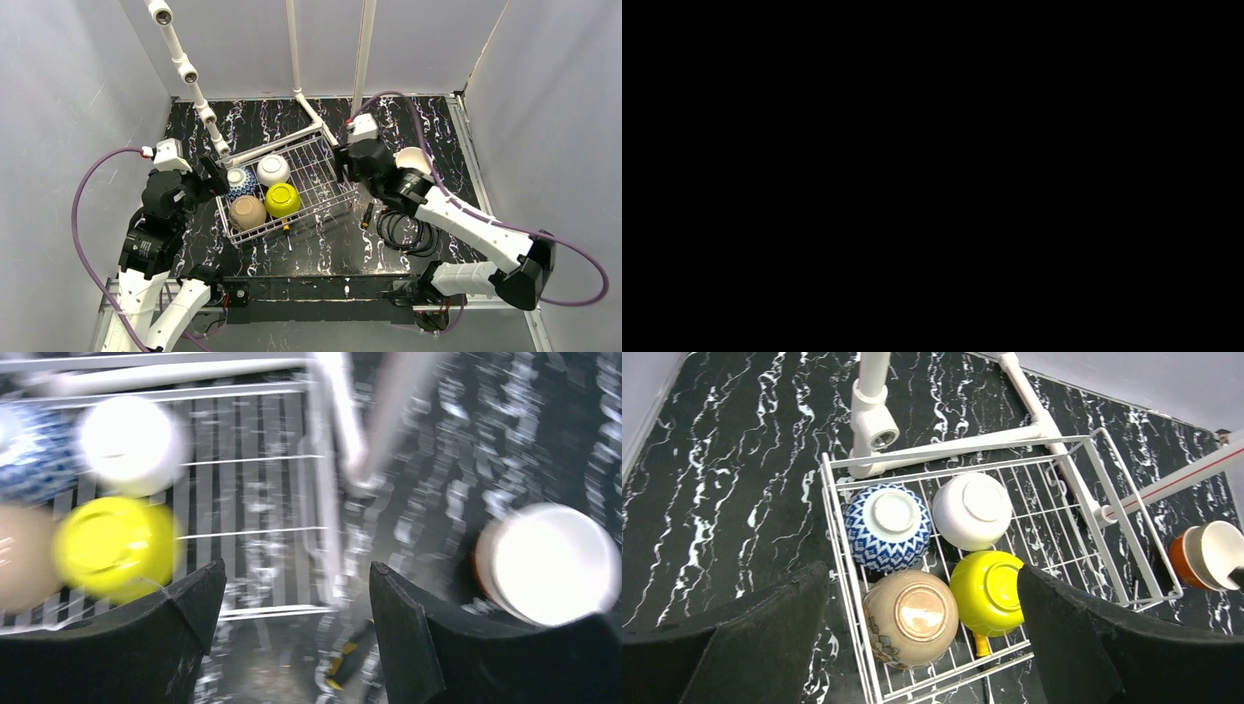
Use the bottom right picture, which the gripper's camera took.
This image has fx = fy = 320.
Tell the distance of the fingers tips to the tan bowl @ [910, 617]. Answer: 18.4 cm
